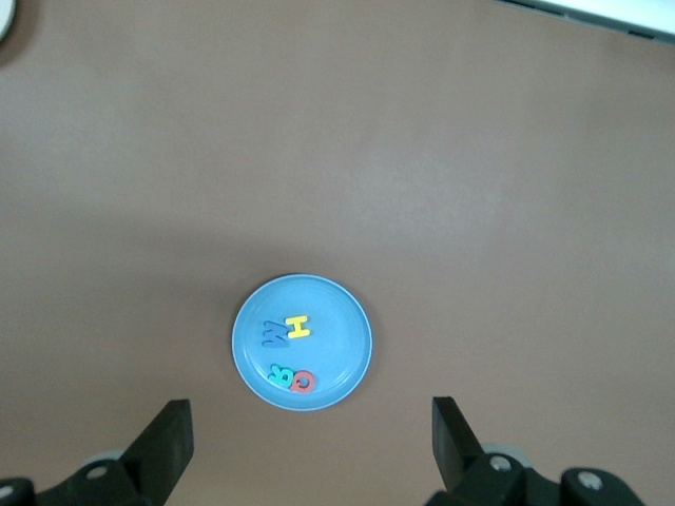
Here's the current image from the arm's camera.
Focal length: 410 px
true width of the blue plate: 19.7 centimetres.
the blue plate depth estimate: 58.5 centimetres.
